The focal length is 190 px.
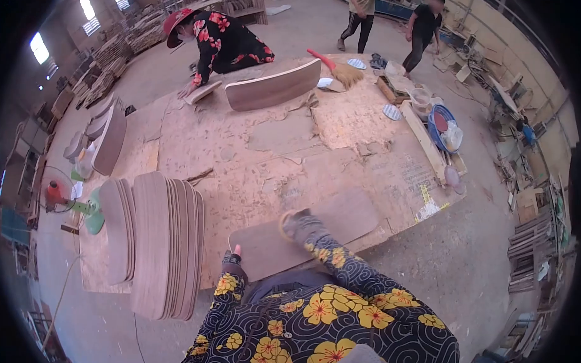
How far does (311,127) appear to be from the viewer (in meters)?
0.863

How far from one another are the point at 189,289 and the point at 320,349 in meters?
0.570

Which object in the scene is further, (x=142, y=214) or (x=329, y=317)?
(x=142, y=214)

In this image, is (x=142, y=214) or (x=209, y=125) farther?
(x=209, y=125)

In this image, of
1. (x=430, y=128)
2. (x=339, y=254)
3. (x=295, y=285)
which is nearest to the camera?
(x=295, y=285)

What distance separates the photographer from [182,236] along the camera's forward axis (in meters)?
0.615

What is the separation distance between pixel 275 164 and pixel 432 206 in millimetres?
751

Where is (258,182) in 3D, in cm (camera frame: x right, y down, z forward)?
(-12.9, 0.5, 78.0)

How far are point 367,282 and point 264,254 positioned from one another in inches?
13.93

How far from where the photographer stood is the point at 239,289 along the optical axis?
18.31 inches

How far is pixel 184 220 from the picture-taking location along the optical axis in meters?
0.634

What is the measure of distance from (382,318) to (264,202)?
60.3cm

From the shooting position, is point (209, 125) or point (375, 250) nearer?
point (209, 125)

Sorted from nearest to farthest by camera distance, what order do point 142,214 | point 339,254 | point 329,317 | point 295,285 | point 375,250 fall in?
point 329,317
point 295,285
point 339,254
point 142,214
point 375,250

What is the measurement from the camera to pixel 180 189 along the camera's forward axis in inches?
25.30

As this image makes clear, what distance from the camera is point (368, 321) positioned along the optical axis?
0.202 metres

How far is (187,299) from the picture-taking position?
20.40 inches

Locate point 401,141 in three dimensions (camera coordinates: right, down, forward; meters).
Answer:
(0.567, -0.211, 0.865)

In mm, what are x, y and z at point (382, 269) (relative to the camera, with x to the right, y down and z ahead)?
(766, 719, 1353)

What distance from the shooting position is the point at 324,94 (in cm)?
97.8

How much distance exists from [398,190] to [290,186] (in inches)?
18.81

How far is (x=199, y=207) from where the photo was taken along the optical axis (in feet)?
2.275

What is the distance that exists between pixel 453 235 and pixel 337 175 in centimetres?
168.4
